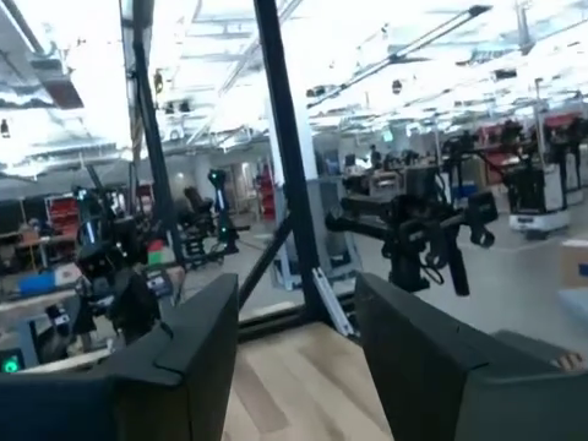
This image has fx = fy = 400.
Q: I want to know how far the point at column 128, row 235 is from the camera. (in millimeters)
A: 607 mm
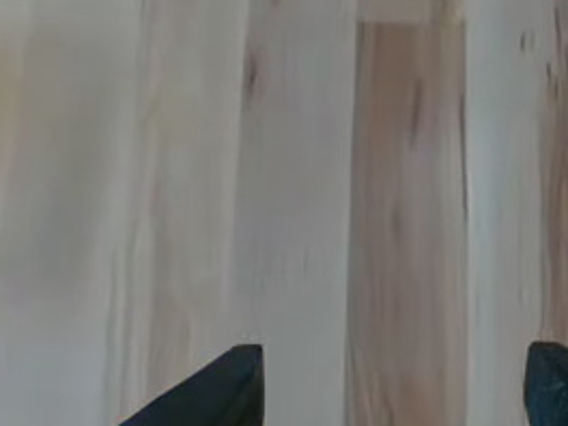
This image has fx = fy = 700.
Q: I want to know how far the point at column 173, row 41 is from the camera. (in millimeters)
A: 295 mm
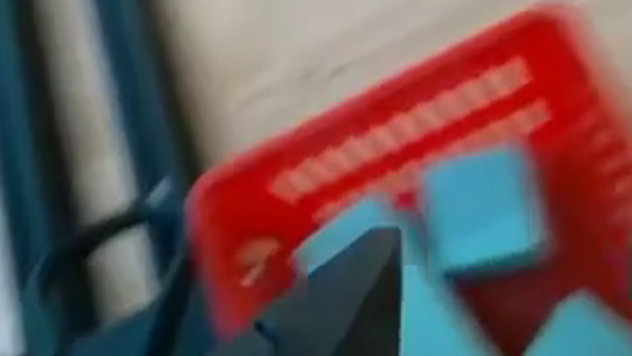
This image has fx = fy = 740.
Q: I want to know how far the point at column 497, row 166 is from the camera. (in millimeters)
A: 198 mm
